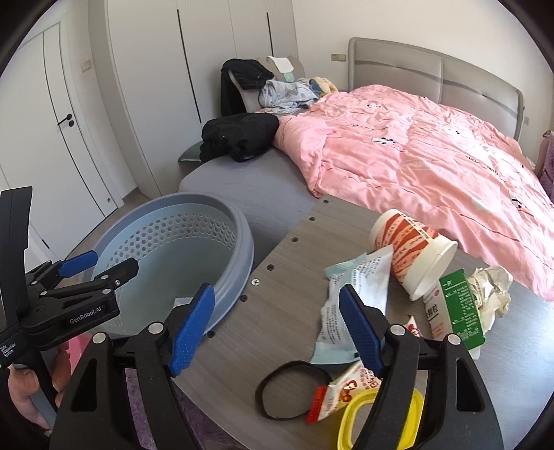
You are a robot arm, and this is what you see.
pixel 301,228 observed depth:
269 millimetres
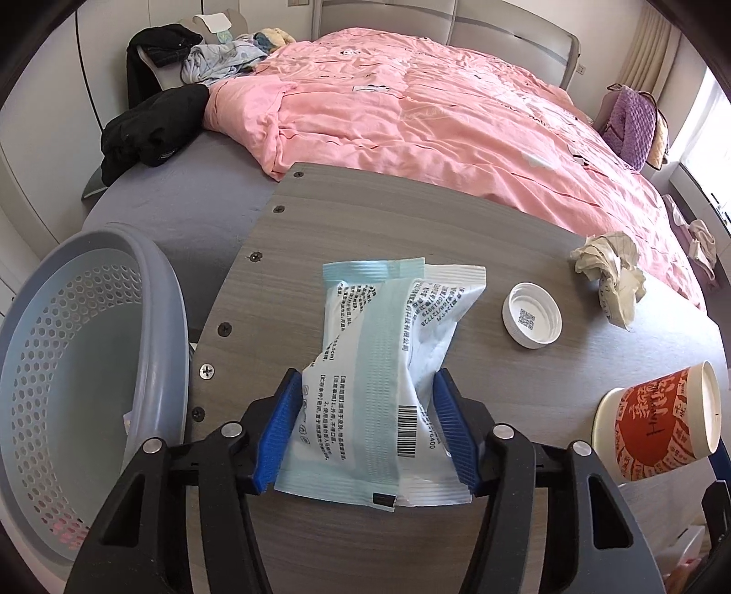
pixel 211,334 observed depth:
130 millimetres
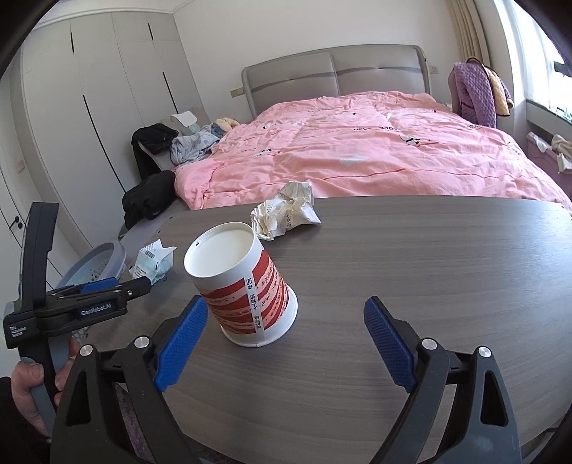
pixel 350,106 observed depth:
1418 millimetres
